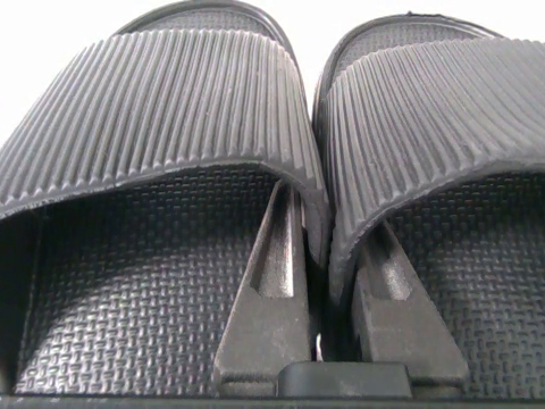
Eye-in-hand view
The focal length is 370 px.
<question>Farther one, the surface at column 506, row 17 or the surface at column 231, row 199?</question>
<answer>The surface at column 506, row 17, by depth.</answer>
<question>Tell me the distance from the camera to the surface at column 534, row 25. Round it.</question>
<answer>Somewhere near 10 in.</answer>
<question>Compared with the surface at column 539, row 32, is the surface at column 215, row 217 farther from the camera?</question>
<answer>No</answer>
